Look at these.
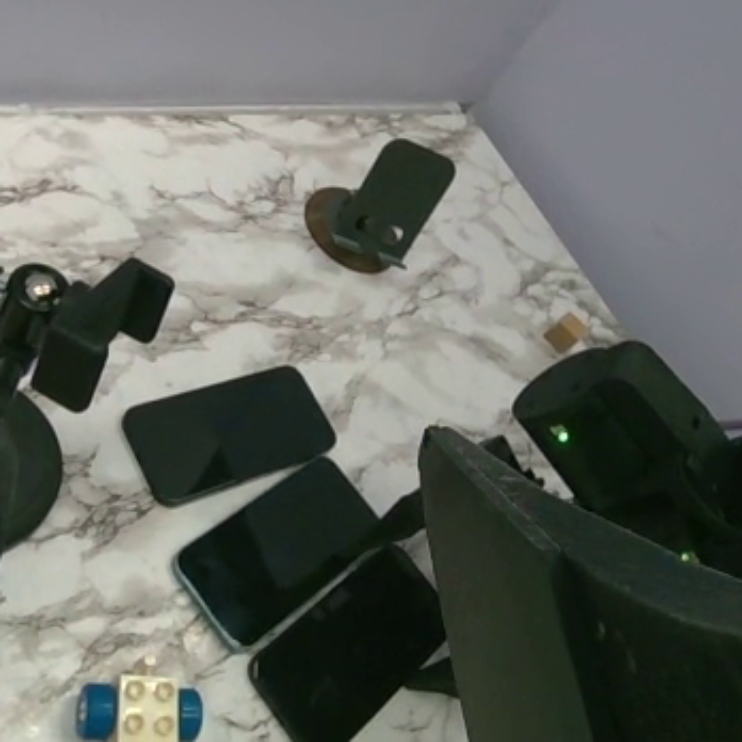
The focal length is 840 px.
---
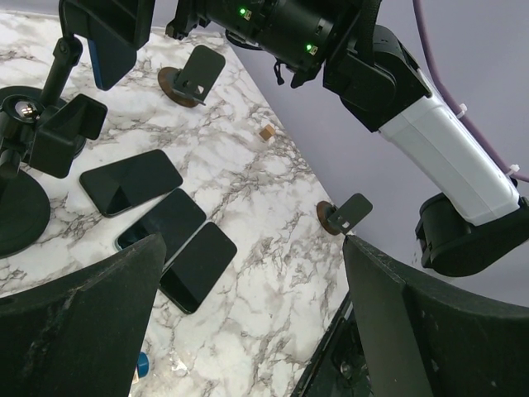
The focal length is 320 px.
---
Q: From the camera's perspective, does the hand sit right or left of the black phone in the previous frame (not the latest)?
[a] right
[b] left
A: [b] left
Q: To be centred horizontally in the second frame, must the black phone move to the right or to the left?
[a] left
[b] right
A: [b] right
